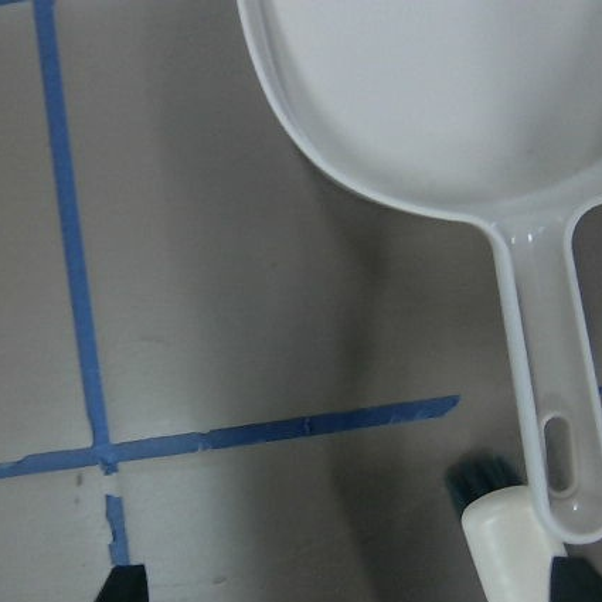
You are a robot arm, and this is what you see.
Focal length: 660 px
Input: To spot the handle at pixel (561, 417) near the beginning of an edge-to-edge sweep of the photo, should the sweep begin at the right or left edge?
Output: right
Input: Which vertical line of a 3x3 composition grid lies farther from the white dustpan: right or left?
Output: left
